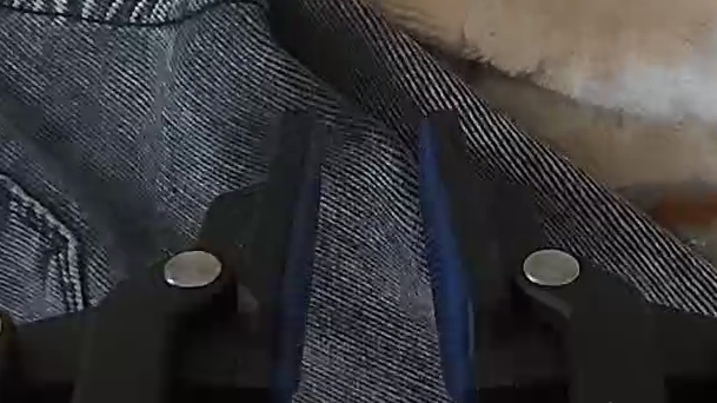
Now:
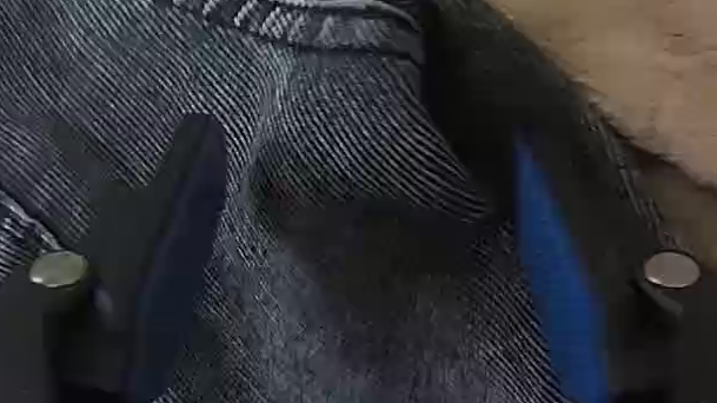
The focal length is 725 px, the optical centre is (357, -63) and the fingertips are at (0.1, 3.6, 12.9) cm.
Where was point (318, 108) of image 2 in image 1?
[197, 59]
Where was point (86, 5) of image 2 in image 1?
[15, 34]
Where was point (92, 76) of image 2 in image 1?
[29, 90]
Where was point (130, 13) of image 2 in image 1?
[50, 33]
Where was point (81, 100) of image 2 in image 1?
[26, 111]
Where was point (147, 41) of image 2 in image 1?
[66, 53]
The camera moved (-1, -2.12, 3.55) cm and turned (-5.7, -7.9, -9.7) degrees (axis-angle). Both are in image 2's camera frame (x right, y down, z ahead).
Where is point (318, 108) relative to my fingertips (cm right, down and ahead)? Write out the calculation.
Same point in image 1: (197, 59)
Lens distortion: small
Without the rotation = (197, 59) rotated by (5.7, 7.9, 9.7) degrees = (288, -35)
Shift in y = -35 − 108 = -143 px
Pixels from centre = -35 − (-63) = 28 px
Depth = (focal length × move down − pixels from centre × move ahead) ÷ shift = (725 × (-2.12) − 28 × 3.55) ÷ (-143) = (-1537 − 99.4) ÷ (-143) = -1636.4 ÷ (-143) = 11.4 cm
Right of the camera = (x − centre x) × depth ÷ focal length = (318 − 357) × 11.4 ÷ 725 = -0.6 cm
Down from the camera = (y − centre y) × depth ÷ focal length = (108 − (-63)) × 11.4 ÷ 725 = 2.7 cm
From the fingertips = (right, down, depth) − fingertips = (-0.6, 2.7, 11.4) − (0.1, 3.6, 12.9) = (-0.7, -0.9, -1.5) cm
Between the fingers? maybe
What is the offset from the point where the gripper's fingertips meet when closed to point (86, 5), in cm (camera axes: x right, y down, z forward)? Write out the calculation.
Same point in image 1: (15, 34)
Lens distortion: large, but it has little effect on this depth
Without the rotation = (15, 34) rotated by (5.7, 7.9, 9.7) degrees = (127, -89)
Shift in y = -89 − 5 = -94 px
Pixels from centre = -89 − (-63) = -26 px
Depth = (focal length × move down − pixels from centre × move ahead) ÷ shift = (725 × (-2.12) − (-26) × 3.55) ÷ (-94) = (-1537 − (-92.3)) ÷ (-94) = -1444.7 ÷ (-94) = 15.4 cm
Right of the camera ≈ -6.1 cm
Down from the camera ≈ 1.5 cm
From the fingertips = (right, down, depth) − fingertips = (-6.1, 1.5, 15.4) − (0.1, 3.6, 12.9) = (-6.2, -2.1, 2.5) cm
Between the fingers? no
